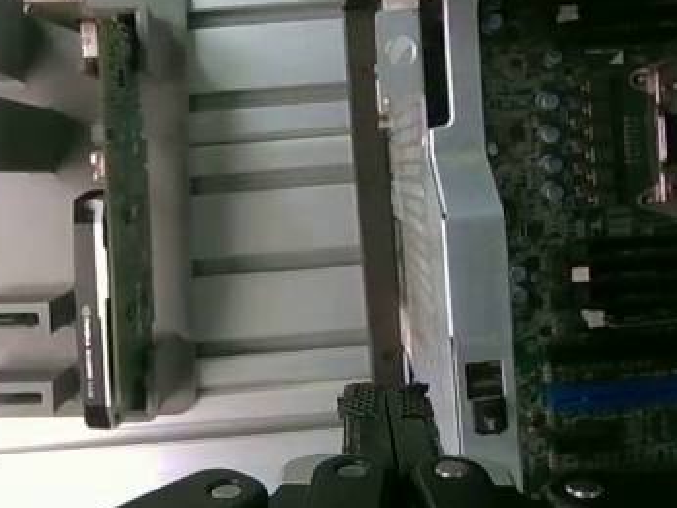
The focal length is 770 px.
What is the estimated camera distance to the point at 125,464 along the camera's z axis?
384 millimetres

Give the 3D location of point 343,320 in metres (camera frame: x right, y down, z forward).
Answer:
(0.002, 0.031, 0.375)

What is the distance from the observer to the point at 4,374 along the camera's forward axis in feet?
1.199

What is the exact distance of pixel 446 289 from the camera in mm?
206

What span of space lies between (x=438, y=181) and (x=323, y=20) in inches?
6.99

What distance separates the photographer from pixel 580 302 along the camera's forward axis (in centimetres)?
34.4

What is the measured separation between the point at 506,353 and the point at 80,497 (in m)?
0.264

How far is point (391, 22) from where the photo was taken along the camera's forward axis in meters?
0.212

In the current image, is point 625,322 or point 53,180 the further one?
point 53,180

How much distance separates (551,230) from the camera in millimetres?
354

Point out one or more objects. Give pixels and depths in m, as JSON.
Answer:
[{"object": "gpu", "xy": [107, 234], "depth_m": 0.290}]

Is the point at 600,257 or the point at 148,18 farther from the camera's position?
the point at 600,257

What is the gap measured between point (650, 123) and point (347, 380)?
18.7 cm

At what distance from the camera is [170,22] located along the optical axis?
354 mm

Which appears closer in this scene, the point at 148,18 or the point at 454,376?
the point at 454,376

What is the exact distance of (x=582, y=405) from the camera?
0.363m

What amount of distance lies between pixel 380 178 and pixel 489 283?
6.07 inches

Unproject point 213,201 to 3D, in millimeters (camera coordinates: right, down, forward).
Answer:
(-60, -26, 370)
